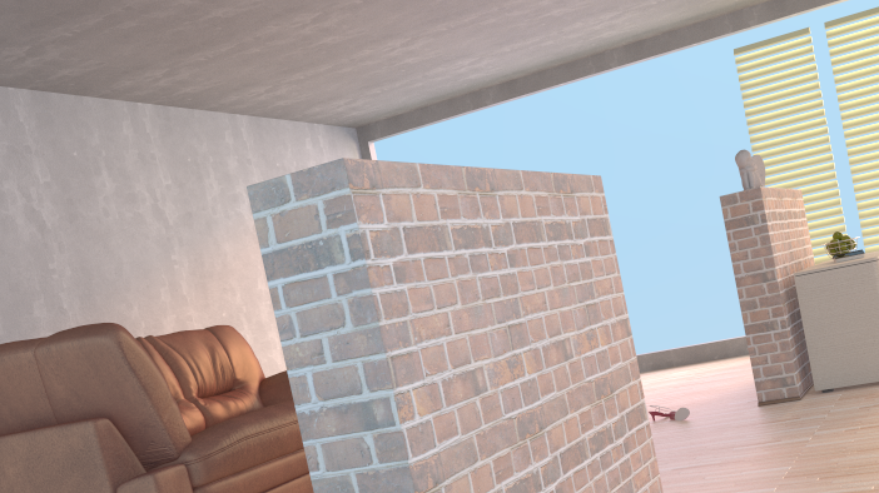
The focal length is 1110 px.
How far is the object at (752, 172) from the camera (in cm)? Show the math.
Endpoints: (742, 149), (753, 188)
True size ≈ 20.9 cm
Size in the image = √((753 − 742)² + (188 − 149)²) = 41 px
Depth = focal length × true size / size in the image = 1110 × 20.9 / 41 = 565.8 cm
